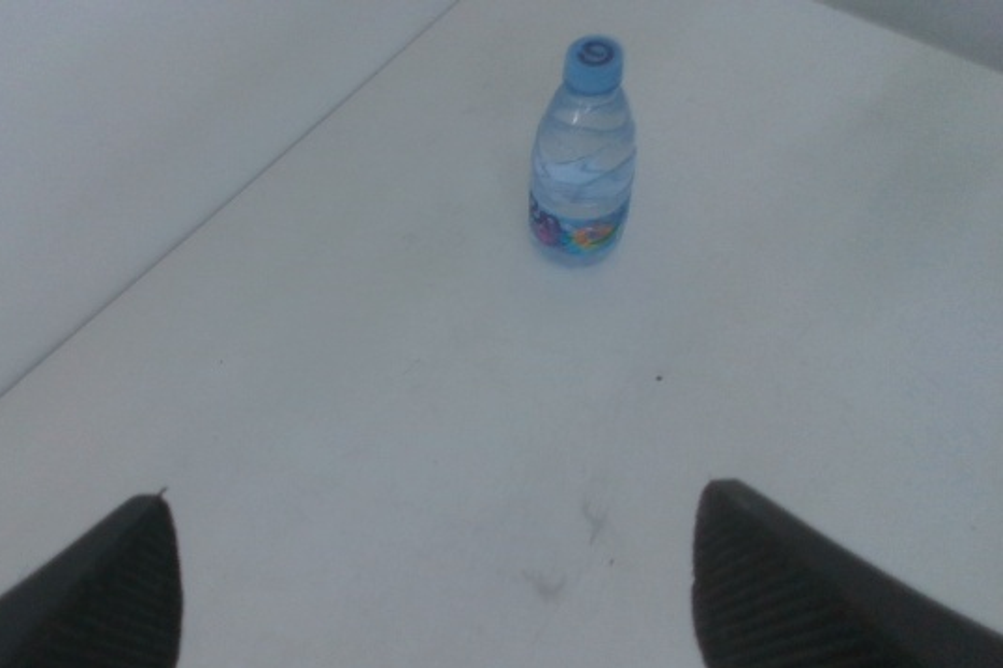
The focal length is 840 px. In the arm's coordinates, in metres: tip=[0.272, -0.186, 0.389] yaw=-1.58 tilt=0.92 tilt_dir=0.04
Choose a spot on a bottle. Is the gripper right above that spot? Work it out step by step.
Bottle: pixel (581, 159)
Spot straight below the gripper: below the picture
Gap right in the picture ≈ 0.082 m
Gap up in the picture ≈ 0.304 m
Picture right, in the arm's axes = (cos(yaw), sin(yaw)) = (cos(-1.58), sin(-1.58)) = (-0.009, -1.000)
Picture up, in the arm's axes = (-sin(yaw), cos(yaw)) = (1.000, -0.009)
Move = gap right × picture right + gap up × picture up = 0.082 × (-0.009, -1.000) + 0.304 × (1.000, -0.009) = (0.303, -0.085) m
Goal = tip + move = (0.272, -0.186) + (0.303, -0.085) = (0.575, -0.271) m
Distance to move = √(0.303² + (-0.085)²) = 0.315 m
Lined up (within 0.02 m)? 0.315 ≥ 0.02, so no
